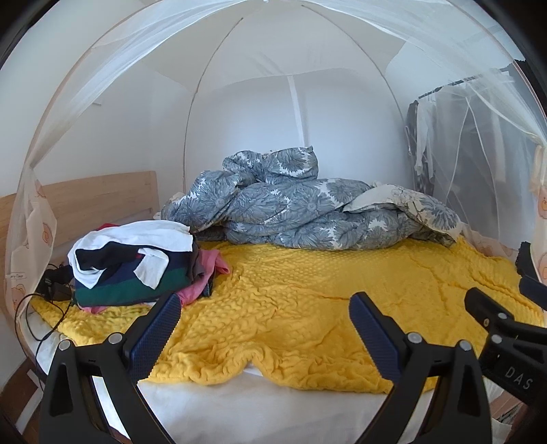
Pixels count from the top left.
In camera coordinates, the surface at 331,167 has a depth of 51.3 inches.
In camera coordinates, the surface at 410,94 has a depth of 39.2 inches.
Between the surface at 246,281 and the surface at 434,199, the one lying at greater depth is the surface at 434,199.
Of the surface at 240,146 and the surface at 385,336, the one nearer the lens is the surface at 385,336.
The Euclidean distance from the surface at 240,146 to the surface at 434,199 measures 44.3 inches.
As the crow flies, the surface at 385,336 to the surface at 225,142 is 54.3 inches.
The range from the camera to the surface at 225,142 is 49.2 inches.
